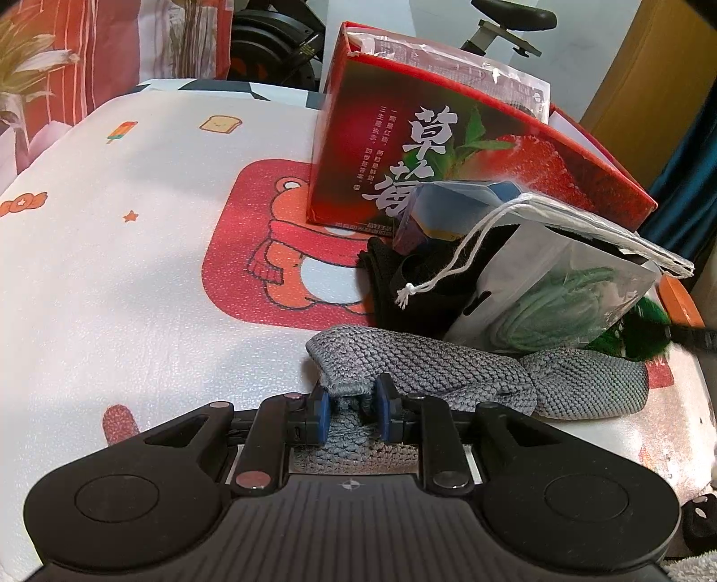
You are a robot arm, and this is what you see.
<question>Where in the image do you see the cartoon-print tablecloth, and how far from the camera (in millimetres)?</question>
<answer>x=133, y=268, 183 millimetres</answer>
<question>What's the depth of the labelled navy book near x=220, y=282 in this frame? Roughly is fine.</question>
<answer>This photo doesn't show any labelled navy book.</answer>
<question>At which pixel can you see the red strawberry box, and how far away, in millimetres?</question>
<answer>x=447, y=147, 192 millimetres</answer>
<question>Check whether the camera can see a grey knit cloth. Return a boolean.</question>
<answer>True</answer>
